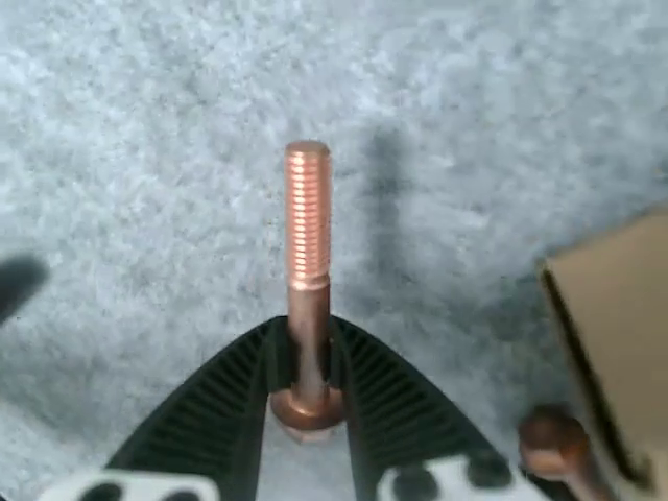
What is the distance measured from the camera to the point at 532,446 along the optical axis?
14.1cm

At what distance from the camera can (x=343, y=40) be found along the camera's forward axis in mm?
107

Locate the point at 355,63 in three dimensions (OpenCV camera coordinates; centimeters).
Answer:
(0.5, -4.3, 10.9)

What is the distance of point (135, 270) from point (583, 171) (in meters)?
0.131

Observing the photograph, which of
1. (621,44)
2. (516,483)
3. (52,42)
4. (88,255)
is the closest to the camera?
(516,483)

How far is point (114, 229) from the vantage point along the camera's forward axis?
0.474 ft

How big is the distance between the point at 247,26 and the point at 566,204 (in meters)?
0.087

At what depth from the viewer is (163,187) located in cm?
13.5

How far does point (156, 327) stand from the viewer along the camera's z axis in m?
0.162

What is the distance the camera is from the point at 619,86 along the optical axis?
102 mm

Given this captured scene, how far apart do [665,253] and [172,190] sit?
122 mm

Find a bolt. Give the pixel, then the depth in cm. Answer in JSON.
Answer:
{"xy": [308, 230], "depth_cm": 10.1}

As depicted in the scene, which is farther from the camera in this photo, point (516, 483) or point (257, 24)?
point (257, 24)

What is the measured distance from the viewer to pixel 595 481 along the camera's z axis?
14.9 centimetres

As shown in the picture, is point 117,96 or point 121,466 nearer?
point 121,466

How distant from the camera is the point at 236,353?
0.370ft

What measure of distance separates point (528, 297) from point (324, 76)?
8.0 cm

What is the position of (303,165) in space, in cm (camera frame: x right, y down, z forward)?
(-0.6, -1.7, 9.4)
